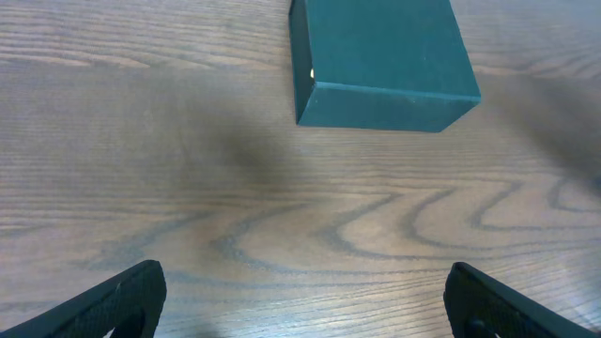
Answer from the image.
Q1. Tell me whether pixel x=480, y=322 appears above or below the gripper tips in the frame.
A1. below

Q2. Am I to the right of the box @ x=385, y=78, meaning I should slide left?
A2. no

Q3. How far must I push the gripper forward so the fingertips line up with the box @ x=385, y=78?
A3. 0.259m

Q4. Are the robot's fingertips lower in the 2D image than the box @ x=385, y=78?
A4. yes

